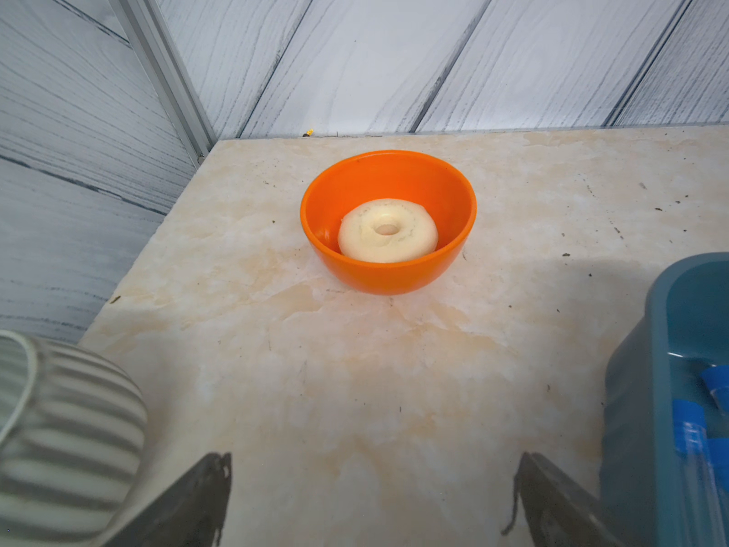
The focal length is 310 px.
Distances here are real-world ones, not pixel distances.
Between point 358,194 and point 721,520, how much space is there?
24.2cm

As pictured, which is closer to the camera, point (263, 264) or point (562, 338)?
point (562, 338)

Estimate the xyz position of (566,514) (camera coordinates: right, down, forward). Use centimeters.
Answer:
(4.8, 5.4, 7.0)

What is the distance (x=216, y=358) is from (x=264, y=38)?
32.0cm

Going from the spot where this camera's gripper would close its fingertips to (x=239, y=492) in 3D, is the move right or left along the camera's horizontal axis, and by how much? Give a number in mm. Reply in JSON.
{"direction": "left", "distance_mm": 63}

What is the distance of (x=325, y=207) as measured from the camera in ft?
0.70

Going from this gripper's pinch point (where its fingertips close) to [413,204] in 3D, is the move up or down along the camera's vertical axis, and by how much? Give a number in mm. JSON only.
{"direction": "up", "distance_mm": 99}

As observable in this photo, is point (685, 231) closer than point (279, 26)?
Yes

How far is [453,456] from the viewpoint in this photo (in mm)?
153

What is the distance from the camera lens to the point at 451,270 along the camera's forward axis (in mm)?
229

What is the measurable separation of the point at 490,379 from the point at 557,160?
0.24 m

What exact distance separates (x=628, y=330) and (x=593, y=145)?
21.7 centimetres

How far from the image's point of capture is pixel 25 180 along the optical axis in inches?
9.39

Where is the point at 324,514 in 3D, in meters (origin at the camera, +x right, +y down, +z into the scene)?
(-0.019, 0.106, 0.138)

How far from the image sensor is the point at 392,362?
0.18 meters

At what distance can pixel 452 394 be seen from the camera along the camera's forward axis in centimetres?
17.2

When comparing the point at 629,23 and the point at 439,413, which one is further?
the point at 629,23

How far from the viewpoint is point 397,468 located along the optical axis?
0.491 feet

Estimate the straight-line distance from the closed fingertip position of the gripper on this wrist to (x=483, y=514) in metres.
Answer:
0.09

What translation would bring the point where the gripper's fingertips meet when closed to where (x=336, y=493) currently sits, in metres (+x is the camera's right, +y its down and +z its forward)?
(-0.013, 0.045, 0.051)

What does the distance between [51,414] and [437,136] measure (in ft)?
1.22

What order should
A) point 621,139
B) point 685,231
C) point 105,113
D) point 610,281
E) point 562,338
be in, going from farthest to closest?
point 621,139
point 105,113
point 685,231
point 610,281
point 562,338

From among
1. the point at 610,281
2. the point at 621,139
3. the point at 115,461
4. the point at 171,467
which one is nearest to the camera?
the point at 115,461

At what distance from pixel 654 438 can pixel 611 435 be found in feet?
0.17

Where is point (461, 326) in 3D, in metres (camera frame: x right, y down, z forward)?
(0.064, 0.033, 0.199)

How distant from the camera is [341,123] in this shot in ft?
1.28

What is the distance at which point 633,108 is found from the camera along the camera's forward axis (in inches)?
14.37
